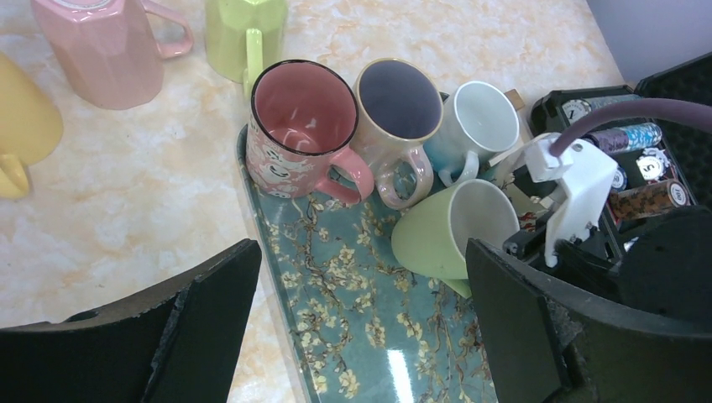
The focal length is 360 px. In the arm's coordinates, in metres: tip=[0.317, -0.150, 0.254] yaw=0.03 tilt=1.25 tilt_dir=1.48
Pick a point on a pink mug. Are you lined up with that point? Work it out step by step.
Pink mug: at (305, 109)
Going straight down, the gripper lands at: (282, 300)
Error right in the picture: about -0.002 m
Error up in the picture: about 0.174 m
Picture right, in the arm's axes = (cos(yaw), sin(yaw)) = (cos(0.03), sin(0.03)) = (1.000, 0.030)
Picture up, in the arm's axes = (-sin(yaw), cos(yaw)) = (-0.030, 1.000)
Move = error right * picture right + error up * picture up = -0.002 * (1.000, 0.030) + 0.174 * (-0.030, 1.000) = (-0.007, 0.174) m
New position = tip + move = (0.317, -0.150) + (-0.007, 0.174) = (0.310, 0.024) m
Length of the move = sqrt((-0.007)^2 + 0.174^2) = 0.174 m
Lined up (within 0.02 m)? 0.174 >= 0.02, so no
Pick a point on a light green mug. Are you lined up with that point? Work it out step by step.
Light green mug: at (468, 211)
Going straight down, the gripper lands at: (282, 300)
Error right in the picture: about 0.159 m
Error up in the picture: about 0.081 m
Picture right, in the arm's axes = (cos(yaw), sin(yaw)) = (cos(0.03), sin(0.03)) = (1.000, 0.030)
Picture up, in the arm's axes = (-sin(yaw), cos(yaw)) = (-0.030, 1.000)
Move = error right * picture right + error up * picture up = 0.159 * (1.000, 0.030) + 0.081 * (-0.030, 1.000) = (0.157, 0.086) m
New position = tip + move = (0.317, -0.150) + (0.157, 0.086) = (0.474, -0.064) m
Length of the move = sqrt(0.157^2 + 0.086^2) = 0.179 m
Lined up (within 0.02 m)? 0.179 >= 0.02, so no
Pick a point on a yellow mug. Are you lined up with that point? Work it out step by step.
Yellow mug: at (243, 21)
Going straight down, the gripper lands at: (282, 300)
Error right in the picture: about -0.068 m
Error up in the picture: about 0.236 m
Picture right, in the arm's axes = (cos(yaw), sin(yaw)) = (cos(0.03), sin(0.03)) = (1.000, 0.030)
Picture up, in the arm's axes = (-sin(yaw), cos(yaw)) = (-0.030, 1.000)
Move = error right * picture right + error up * picture up = -0.068 * (1.000, 0.030) + 0.236 * (-0.030, 1.000) = (-0.075, 0.234) m
New position = tip + move = (0.317, -0.150) + (-0.075, 0.234) = (0.242, 0.084) m
Length of the move = sqrt((-0.075)^2 + 0.234^2) = 0.246 m
Lined up (within 0.02 m)? 0.246 >= 0.02, so no
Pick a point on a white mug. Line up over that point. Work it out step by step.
White mug: at (493, 117)
Going straight down, the gripper lands at: (282, 300)
Error right in the picture: about 0.223 m
Error up in the picture: about 0.214 m
Picture right, in the arm's axes = (cos(yaw), sin(yaw)) = (cos(0.03), sin(0.03)) = (1.000, 0.030)
Picture up, in the arm's axes = (-sin(yaw), cos(yaw)) = (-0.030, 1.000)
Move = error right * picture right + error up * picture up = 0.223 * (1.000, 0.030) + 0.214 * (-0.030, 1.000) = (0.217, 0.221) m
New position = tip + move = (0.317, -0.150) + (0.217, 0.221) = (0.534, 0.071) m
Length of the move = sqrt(0.217^2 + 0.221^2) = 0.310 m
Lined up before moving (within 0.02 m)? 0.310 >= 0.02, so no
